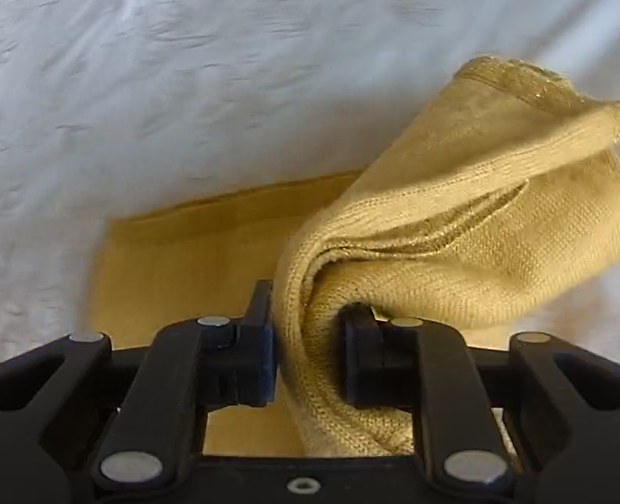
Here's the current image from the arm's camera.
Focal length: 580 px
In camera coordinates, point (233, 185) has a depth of 34.5 cm.
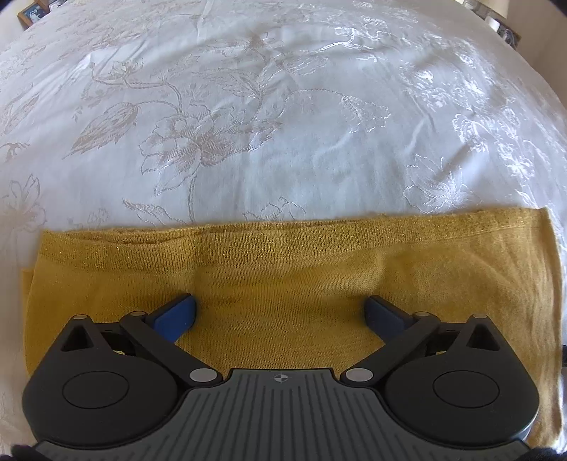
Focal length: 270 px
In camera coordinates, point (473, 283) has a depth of 13.4 cm.
